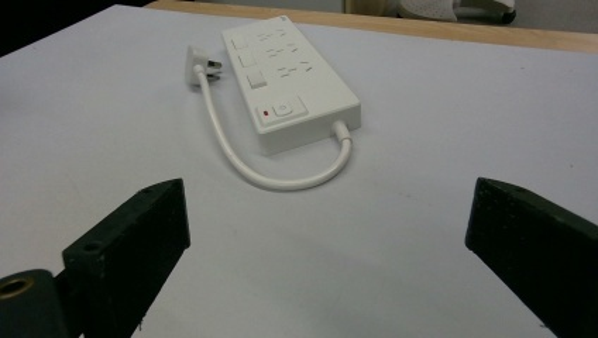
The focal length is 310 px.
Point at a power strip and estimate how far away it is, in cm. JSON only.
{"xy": [299, 97], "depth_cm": 25.7}
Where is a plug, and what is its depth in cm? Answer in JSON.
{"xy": [198, 59], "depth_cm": 31.4}
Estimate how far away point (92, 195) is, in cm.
24.2
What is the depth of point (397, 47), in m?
0.35
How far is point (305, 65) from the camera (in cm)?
29.2
